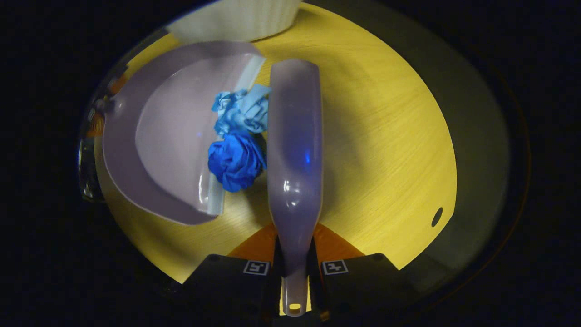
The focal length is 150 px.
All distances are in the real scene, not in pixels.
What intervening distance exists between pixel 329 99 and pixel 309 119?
0.219 feet

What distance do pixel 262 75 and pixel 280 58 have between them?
35 mm

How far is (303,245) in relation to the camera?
0.090 metres

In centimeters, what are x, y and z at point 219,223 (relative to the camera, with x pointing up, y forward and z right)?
(-6.8, 13.1, -7.7)

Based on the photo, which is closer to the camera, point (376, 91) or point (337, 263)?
point (337, 263)

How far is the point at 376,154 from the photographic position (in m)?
0.136

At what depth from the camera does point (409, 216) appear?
0.148 metres

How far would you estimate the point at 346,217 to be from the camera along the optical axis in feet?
0.458

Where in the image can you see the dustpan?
(168, 132)

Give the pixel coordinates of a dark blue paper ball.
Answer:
(235, 158)

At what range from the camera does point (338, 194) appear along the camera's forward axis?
136mm

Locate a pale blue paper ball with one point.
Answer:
(242,111)

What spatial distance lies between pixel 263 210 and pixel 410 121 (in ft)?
0.717

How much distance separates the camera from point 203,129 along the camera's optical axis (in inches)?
4.78

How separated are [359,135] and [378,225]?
126mm

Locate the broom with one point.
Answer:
[295, 149]

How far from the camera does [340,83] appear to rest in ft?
0.412

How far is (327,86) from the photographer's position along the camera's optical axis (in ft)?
0.411

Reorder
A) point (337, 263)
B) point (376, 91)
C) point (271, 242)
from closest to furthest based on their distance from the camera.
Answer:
point (337, 263), point (271, 242), point (376, 91)

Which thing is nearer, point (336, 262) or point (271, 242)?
point (336, 262)

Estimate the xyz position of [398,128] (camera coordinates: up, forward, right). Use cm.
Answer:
(5.4, 13.5, 13.0)
